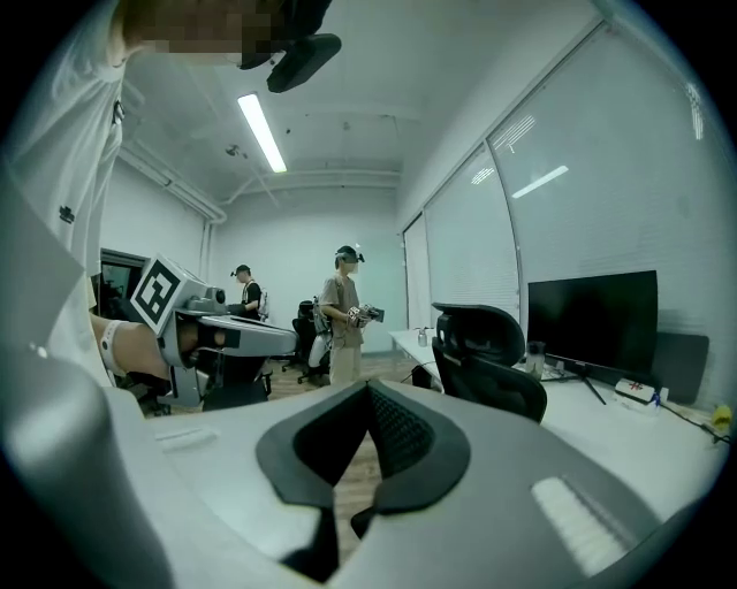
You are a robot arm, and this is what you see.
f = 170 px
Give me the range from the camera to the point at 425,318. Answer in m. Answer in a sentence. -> It's roughly 2.41m from the lens.
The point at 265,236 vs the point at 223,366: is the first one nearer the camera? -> No
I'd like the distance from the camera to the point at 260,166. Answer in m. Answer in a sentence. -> The camera is 2.30m from the point at 260,166.
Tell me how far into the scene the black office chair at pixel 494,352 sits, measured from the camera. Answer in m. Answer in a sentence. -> Its depth is about 0.37m.
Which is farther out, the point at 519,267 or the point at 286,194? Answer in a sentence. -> The farther one is the point at 286,194.
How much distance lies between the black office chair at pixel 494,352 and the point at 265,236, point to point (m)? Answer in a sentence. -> It's about 3.76m.
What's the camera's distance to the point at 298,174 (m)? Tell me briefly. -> Somewhere near 2.75m.
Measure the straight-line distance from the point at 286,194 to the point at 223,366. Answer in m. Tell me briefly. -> Looks like 3.92m.
